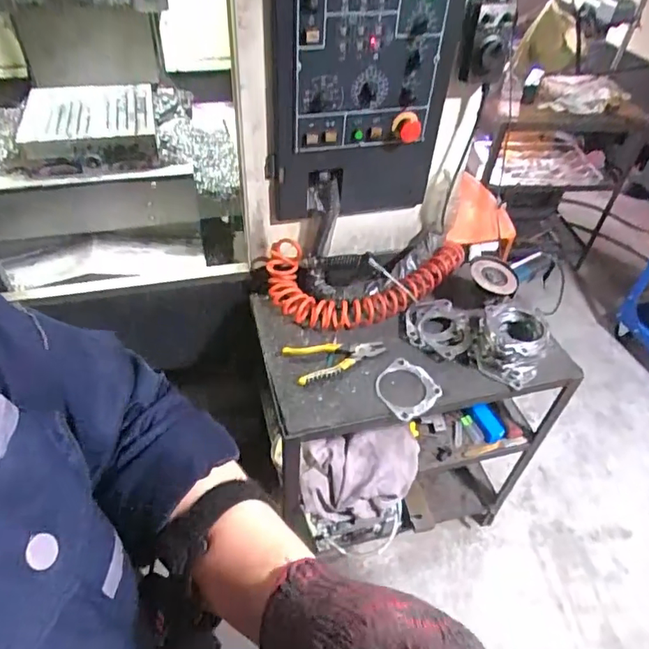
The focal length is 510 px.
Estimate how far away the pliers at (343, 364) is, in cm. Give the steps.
Edges: (283, 355), (385, 346)
Actual size parallel to the image plane ~ 20.2 cm
Apparent size = sqrt((385 - 283)**2 + (355 - 346)**2) = 102 px
Depth = focal length * actual size / apparent size = 510 * 20.2 / 102 = 101.0 cm
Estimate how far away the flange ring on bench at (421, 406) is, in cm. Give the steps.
Edges: (386, 367), (428, 411)
Actual size parallel to the image plane ~ 11.4 cm
Apparent size = sqrt((428 - 386)**2 + (411 - 367)**2) = 61 px
Depth = focal length * actual size / apparent size = 510 * 11.4 / 61 = 95.3 cm
